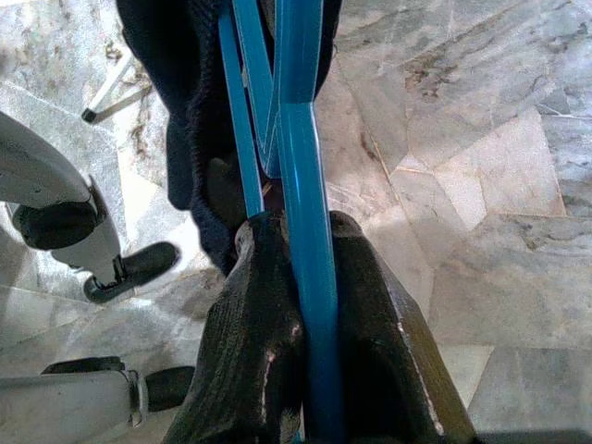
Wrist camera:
Which is further into the scene, the surface at (588, 142) or the surface at (410, 243)? Return JSON.
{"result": "surface at (588, 142)"}
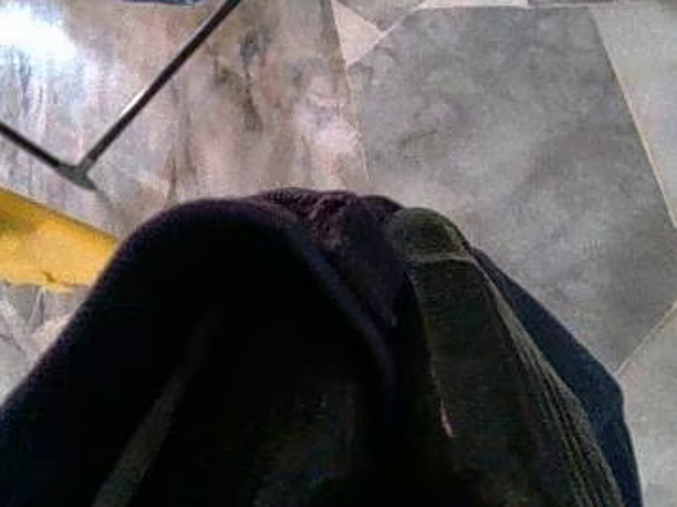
Which is further into the scene, the surface at (288, 173) or the surface at (123, 341)? Return JSON.
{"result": "surface at (288, 173)"}
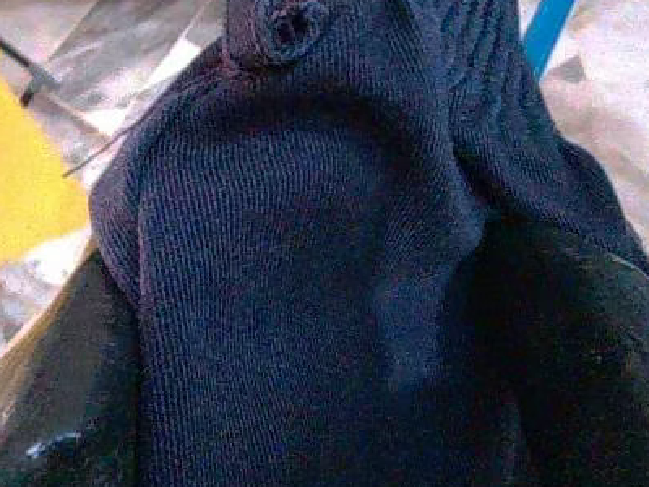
Which is further into the scene, the surface at (42, 356) or the surface at (463, 452)? Return JSON.
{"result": "surface at (463, 452)"}
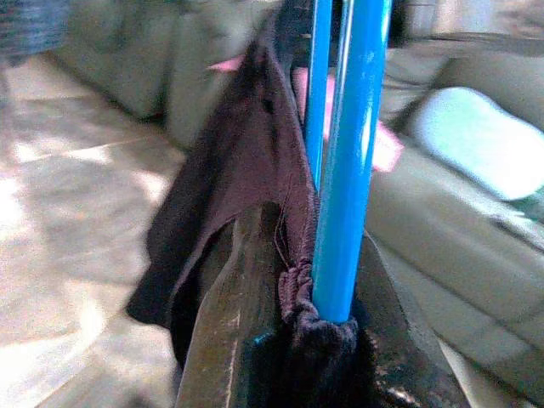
Which is further into the scene, the surface at (495, 275) or the surface at (315, 19)? Return JSON.
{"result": "surface at (495, 275)"}
